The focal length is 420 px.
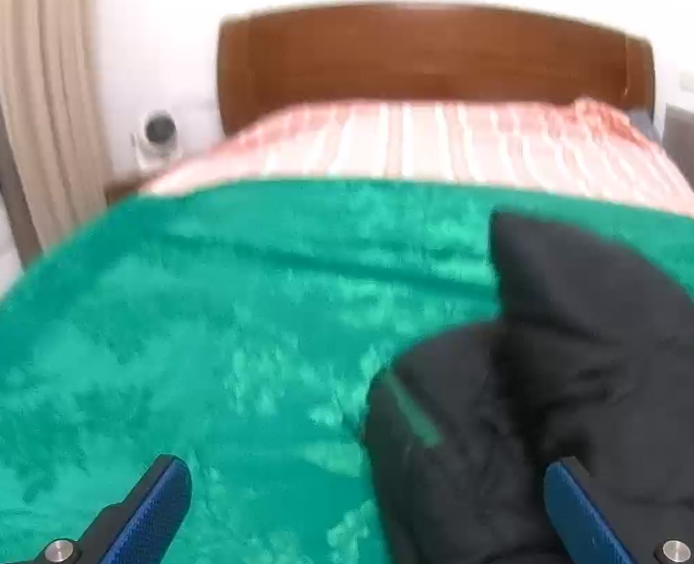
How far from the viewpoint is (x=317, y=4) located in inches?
57.27

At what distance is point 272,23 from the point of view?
1.491m

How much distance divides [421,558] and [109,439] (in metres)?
0.275

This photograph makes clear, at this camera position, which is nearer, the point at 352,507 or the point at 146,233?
the point at 352,507

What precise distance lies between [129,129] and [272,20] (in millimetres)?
898

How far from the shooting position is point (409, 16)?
1.402 metres

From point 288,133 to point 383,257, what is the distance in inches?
41.30

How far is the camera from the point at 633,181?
1067mm

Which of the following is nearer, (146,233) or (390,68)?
(146,233)

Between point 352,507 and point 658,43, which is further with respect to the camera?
point 658,43

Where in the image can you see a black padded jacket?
[575, 425]

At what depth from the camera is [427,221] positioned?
0.714 meters

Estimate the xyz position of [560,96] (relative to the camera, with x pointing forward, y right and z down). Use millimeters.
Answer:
(1388, 799, -738)

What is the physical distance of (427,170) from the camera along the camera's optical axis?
1093mm

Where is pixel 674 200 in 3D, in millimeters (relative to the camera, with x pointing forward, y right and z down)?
(959, 936, -272)

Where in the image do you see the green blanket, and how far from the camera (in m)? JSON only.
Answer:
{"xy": [162, 364], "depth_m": 0.403}

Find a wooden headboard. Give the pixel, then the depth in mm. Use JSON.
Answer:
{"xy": [430, 54], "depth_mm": 1438}

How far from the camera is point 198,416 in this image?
33.5 cm

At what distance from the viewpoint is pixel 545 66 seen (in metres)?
1.361

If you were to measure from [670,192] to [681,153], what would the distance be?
571 mm
